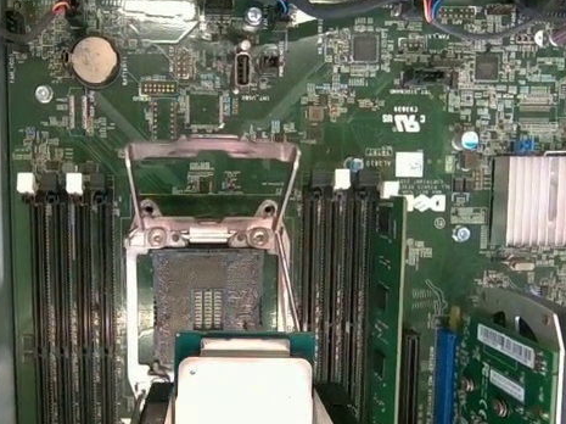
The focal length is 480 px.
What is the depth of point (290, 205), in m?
0.227
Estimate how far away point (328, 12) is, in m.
0.208
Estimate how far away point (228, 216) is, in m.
0.225
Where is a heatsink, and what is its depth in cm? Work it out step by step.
Pixel: (547, 196)
Opposite edges: (545, 156), (545, 245)
Span in the image = 245 − 156 = 89 px
Physical span ≈ 4.1 cm
Distance = focal length × physical span ÷ span in the image = 480 × 4.1 ÷ 89 = 22.1 cm
